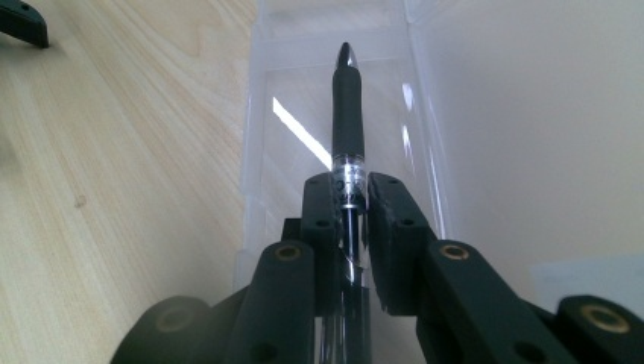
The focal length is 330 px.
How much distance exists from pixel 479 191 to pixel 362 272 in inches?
2.91

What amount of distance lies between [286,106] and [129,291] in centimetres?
10.5

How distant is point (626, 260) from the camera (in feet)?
0.389

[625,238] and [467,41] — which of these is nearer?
[625,238]

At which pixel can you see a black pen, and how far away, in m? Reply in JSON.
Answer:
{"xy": [347, 114], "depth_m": 0.107}

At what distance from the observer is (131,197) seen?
5.91 inches

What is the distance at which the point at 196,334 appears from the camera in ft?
0.173

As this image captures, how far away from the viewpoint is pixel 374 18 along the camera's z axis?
0.573 ft

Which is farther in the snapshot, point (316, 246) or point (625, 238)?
point (625, 238)

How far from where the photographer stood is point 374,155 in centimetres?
14.5

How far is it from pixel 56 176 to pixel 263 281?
0.154 metres

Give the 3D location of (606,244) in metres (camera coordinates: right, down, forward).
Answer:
(0.106, 0.023, 0.121)

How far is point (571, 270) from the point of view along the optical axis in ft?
0.392

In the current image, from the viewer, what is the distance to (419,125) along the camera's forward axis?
148mm

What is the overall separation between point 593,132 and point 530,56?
0.045 m

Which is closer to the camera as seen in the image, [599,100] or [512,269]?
[512,269]

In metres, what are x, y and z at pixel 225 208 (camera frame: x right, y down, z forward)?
(-0.042, 0.012, 0.143)

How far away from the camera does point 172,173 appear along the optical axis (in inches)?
6.00
